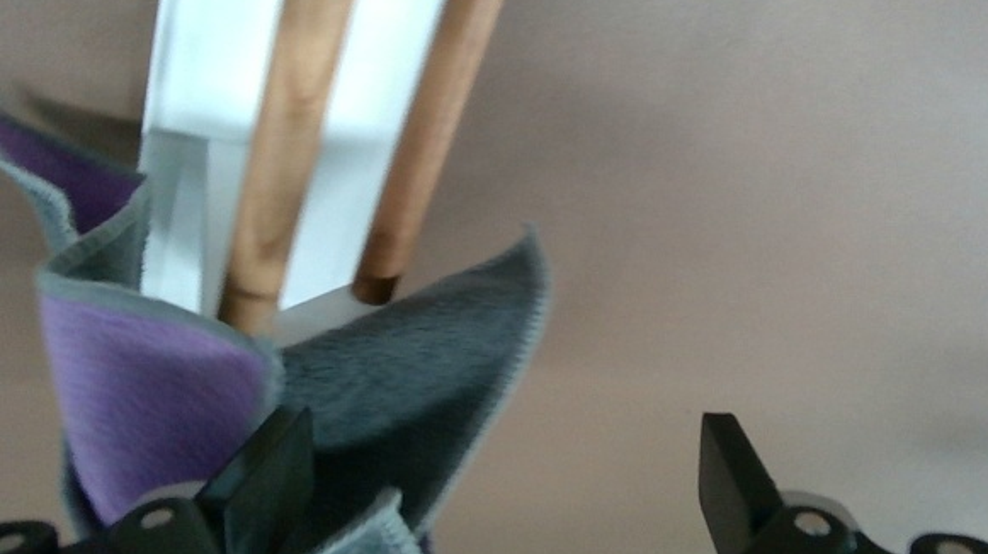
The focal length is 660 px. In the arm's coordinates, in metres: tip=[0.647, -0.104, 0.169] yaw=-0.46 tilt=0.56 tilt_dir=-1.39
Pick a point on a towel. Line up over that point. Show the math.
Towel: pixel (408, 390)
Spot straight below the gripper: (392, 161)
Error right in the picture ≈ -0.018 m (measured in the arm's xy plane; from this camera angle, the point appears right of the landing spot)
Error up in the picture ≈ -0.020 m
Picture right, in the arm's axes = (cos(yaw), sin(yaw)) = (cos(-0.46), sin(-0.46)) = (0.896, -0.444)
Picture up, in the arm's axes = (-sin(yaw), cos(yaw)) = (0.444, 0.896)
Move = error right × picture right + error up × picture up = -0.018 × (0.896, -0.444) + (-0.020) × (0.444, 0.896) = (-0.025, -0.010) m
Goal = tip + move = (0.647, -0.104) + (-0.025, -0.010) = (0.622, -0.114) m
Length of the move = √((-0.025)² + (-0.010)²) = 0.027 m
Lined up to begin with (within 0.02 m)? 0.027 ≥ 0.02, so no
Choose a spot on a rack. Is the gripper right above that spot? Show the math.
Rack: pixel (232, 41)
Spot straight below the gripper: (392, 161)
Error right in the picture ≈ -0.054 m
Error up in the picture ≈ 0.064 m
Picture right, in the arm's axes = (cos(yaw), sin(yaw)) = (cos(-0.46), sin(-0.46)) = (0.896, -0.444)
Picture up, in the arm's axes = (-sin(yaw), cos(yaw)) = (0.444, 0.896)
Move = error right × picture right + error up × picture up = -0.054 × (0.896, -0.444) + 0.064 × (0.444, 0.896) = (-0.020, 0.081) m
Goal = tip + move = (0.647, -0.104) + (-0.020, 0.081) = (0.627, -0.023) m
Length of the move = √((-0.020)² + 0.081²) = 0.083 m
Lined up (within 0.02 m)? 0.083 ≥ 0.02, so no
